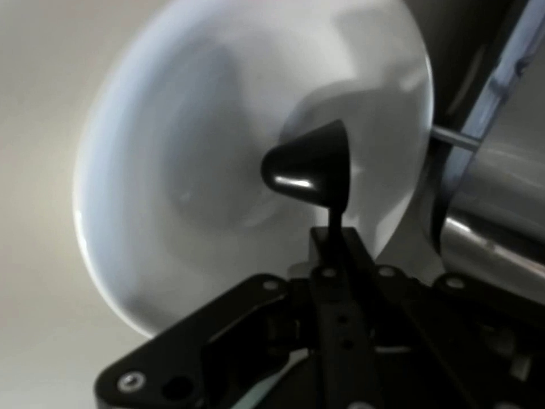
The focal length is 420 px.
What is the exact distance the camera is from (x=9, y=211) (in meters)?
0.13

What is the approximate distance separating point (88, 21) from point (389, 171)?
0.429ft

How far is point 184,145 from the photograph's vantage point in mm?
146

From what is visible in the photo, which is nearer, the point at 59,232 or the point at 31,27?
the point at 31,27

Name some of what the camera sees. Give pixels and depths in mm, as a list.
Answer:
- black scoop [311, 171]: 149 mm
- white bowl [200, 273]: 164 mm

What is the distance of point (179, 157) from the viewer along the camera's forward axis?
0.15m

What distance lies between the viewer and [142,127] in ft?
0.40

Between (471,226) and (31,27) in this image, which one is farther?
(471,226)

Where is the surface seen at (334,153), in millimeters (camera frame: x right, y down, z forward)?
(22, -18, 150)

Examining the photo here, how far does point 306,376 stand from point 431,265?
0.24 metres

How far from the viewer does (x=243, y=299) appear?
0.11 meters

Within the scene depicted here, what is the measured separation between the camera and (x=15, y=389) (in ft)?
0.51

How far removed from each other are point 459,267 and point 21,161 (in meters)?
0.17

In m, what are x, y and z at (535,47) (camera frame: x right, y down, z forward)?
(0.102, -0.061, 0.165)

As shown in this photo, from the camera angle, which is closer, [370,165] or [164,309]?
[164,309]

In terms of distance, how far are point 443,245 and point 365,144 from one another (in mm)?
56

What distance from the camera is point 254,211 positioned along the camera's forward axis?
18.0 cm

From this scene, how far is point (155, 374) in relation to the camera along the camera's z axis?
0.09 metres
